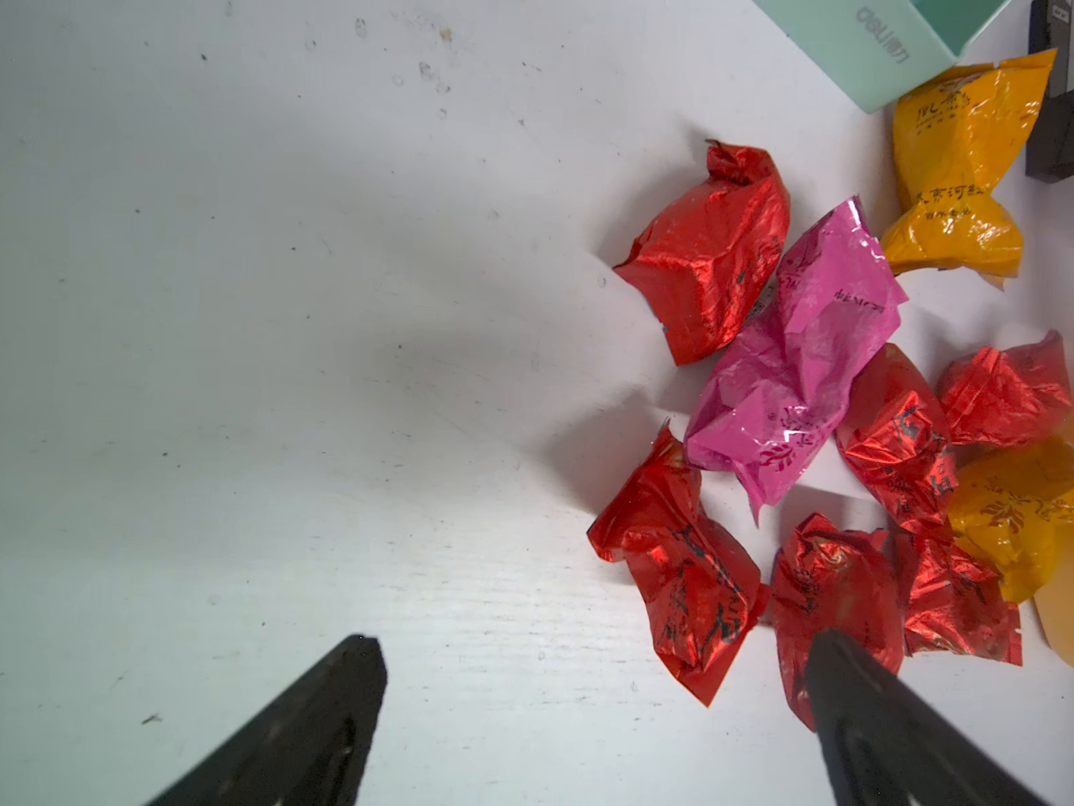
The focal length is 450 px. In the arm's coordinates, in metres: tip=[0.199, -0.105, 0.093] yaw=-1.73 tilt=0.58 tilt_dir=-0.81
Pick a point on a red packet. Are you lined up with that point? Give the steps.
Red packet: pixel (697, 577)
Where the gripper would land: (520, 534)
Gap right in the image ≈ 0.055 m
Gap up in the image ≈ -0.010 m
Image right, in the arm's axes = (cos(yaw), sin(yaw)) = (cos(-1.73), sin(-1.73)) = (-0.159, -0.987)
Image up, in the arm's axes = (-sin(yaw), cos(yaw)) = (0.987, -0.159)
Move = gap right * image right + gap up * image up = 0.055 * (-0.159, -0.987) + (-0.010) * (0.987, -0.159) = (-0.019, -0.053) m
Target = tip + move = (0.199, -0.105) + (-0.019, -0.053) = (0.180, -0.158) m
Distance to move = sqrt((-0.019)^2 + (-0.053)^2) = 0.056 m
Lined up (within 0.02 m)? 0.056 >= 0.02, so no
